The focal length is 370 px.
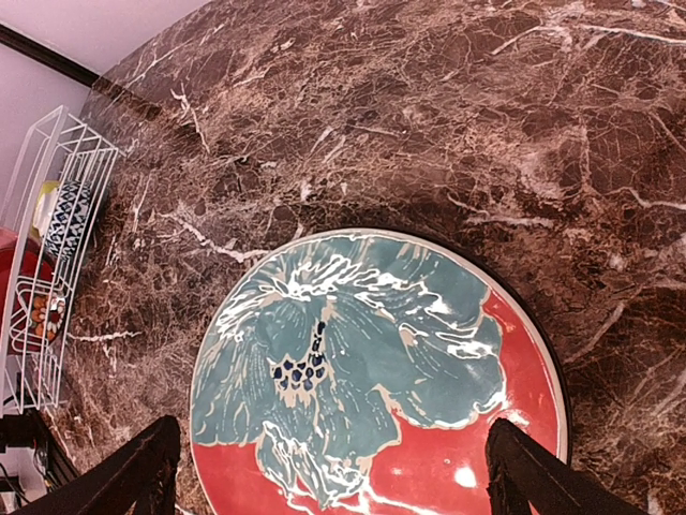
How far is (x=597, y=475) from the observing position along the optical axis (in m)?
0.12

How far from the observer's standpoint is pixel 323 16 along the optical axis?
28.9 cm

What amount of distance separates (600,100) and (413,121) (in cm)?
11.9

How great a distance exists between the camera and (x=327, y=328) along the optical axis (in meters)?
0.20

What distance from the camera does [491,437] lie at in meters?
0.09

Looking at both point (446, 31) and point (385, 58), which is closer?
point (446, 31)

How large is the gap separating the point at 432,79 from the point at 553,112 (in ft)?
0.27

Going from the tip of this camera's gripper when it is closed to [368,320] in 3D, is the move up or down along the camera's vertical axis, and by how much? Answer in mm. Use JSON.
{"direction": "up", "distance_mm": 21}

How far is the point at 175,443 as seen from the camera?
0.296 ft

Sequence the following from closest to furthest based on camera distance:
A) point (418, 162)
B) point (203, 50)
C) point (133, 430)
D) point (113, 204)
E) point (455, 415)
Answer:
point (455, 415) < point (418, 162) < point (133, 430) < point (203, 50) < point (113, 204)

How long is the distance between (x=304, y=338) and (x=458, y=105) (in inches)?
6.58

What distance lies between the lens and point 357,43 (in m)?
0.26

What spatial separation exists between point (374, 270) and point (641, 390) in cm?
14.9

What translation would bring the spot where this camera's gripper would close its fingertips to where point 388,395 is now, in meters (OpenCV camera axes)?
(0.027, 0.015, 0.076)

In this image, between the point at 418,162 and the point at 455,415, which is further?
the point at 418,162

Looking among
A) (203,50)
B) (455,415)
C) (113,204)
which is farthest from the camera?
(113,204)

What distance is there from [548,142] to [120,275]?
41.7cm

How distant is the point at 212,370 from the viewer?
21.9 centimetres

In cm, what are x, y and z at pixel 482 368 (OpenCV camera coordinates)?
(6.5, 4.8, 14.5)

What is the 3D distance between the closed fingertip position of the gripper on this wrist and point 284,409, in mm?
114

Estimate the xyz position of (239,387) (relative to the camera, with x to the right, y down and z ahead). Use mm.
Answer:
(-58, 81, 214)

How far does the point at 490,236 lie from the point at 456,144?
2.37 inches

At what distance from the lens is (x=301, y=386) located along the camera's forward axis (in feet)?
0.64

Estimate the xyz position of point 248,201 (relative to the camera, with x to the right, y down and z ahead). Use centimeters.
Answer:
(-6.6, -4.4, 27.9)

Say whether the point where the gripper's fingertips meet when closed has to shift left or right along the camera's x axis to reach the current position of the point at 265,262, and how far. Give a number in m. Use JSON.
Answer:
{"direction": "left", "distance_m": 0.039}

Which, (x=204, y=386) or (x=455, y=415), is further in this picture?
(x=204, y=386)

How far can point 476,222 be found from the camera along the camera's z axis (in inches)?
7.33
